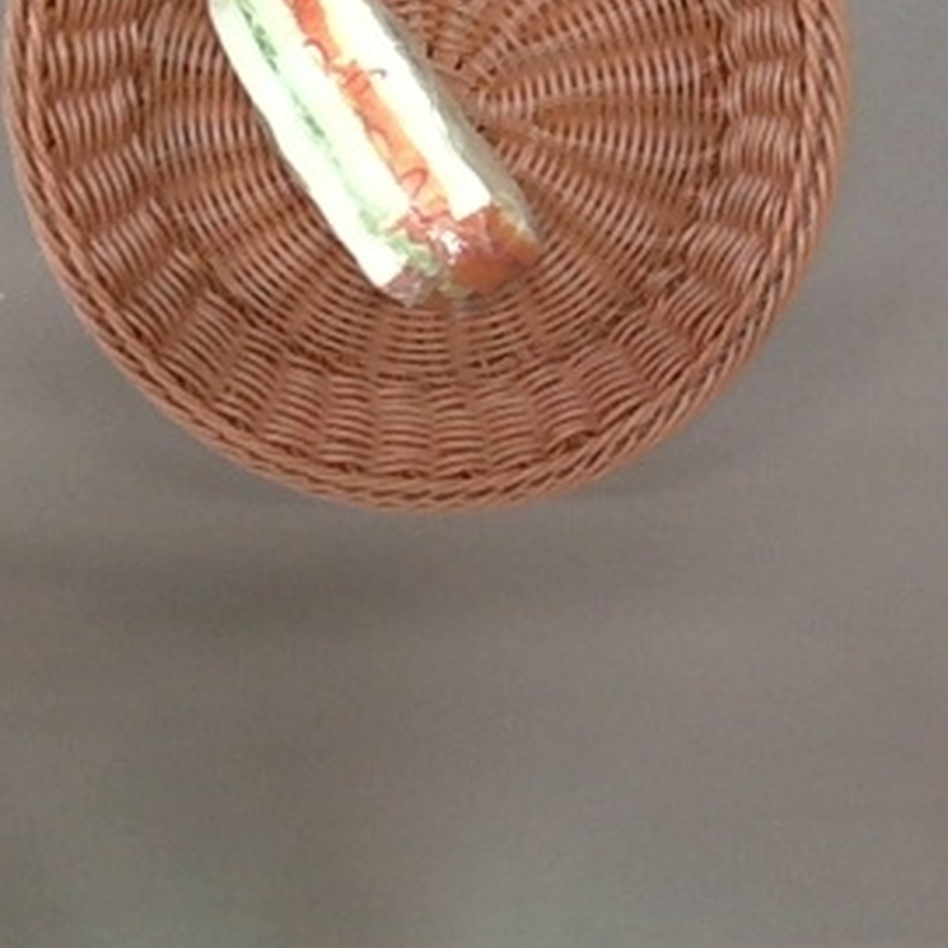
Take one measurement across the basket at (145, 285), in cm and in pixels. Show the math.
Actual span ≈ 29.2 cm
Edge pixels: (8, 117), (844, 117)
Span in the image = 844 − 8 = 836 px
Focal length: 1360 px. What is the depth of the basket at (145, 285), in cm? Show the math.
Depth = focal length × actual span ÷ span in the image = 1360 × 29.2 ÷ 836 = 47.5 cm
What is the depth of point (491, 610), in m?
0.611
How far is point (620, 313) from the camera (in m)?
0.539
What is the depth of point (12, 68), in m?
0.466
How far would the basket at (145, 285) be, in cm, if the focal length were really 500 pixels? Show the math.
Depth = focal length × actual span ÷ span in the image = 500 × 29.2 ÷ 836 = 17.5 cm
